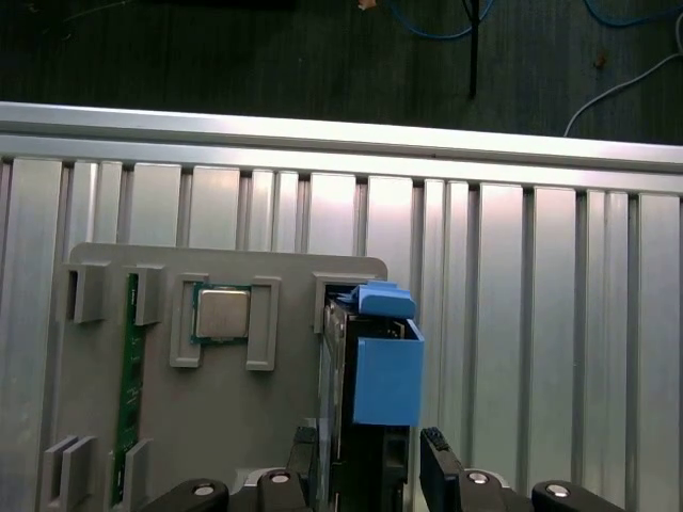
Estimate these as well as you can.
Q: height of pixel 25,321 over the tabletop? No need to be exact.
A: 0.00 m
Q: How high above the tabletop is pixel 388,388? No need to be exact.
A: 0.15 m
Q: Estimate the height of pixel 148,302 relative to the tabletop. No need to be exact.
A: 0.02 m
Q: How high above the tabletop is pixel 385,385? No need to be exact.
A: 0.15 m
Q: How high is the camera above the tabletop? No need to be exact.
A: 0.28 m
